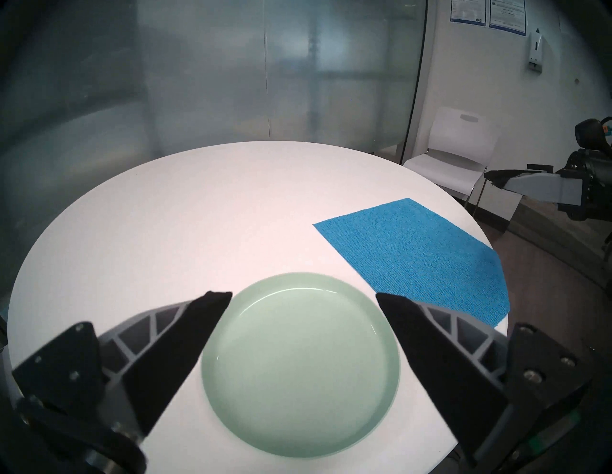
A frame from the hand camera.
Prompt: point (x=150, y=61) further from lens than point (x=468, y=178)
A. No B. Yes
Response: A

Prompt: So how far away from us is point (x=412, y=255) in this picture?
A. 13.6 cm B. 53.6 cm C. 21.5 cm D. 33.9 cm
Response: D

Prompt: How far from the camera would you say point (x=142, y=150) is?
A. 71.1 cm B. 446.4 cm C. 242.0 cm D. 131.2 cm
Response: A

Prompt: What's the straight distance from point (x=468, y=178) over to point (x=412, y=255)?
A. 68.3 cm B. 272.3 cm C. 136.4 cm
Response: C

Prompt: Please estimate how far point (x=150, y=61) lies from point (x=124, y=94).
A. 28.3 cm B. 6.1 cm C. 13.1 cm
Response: C

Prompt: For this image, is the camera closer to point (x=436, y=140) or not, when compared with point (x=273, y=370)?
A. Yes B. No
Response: B

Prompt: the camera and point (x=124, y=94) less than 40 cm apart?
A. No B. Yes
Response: A

